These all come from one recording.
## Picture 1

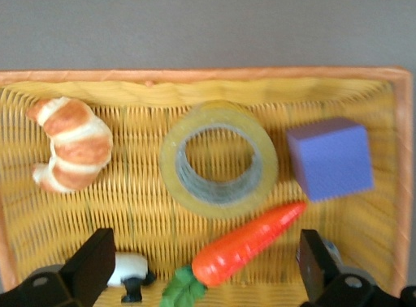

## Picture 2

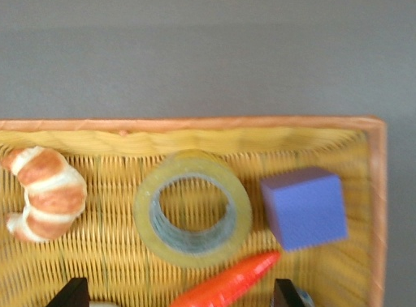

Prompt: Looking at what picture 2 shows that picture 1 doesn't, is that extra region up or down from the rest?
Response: Up.

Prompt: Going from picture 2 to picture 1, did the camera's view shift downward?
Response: Yes.

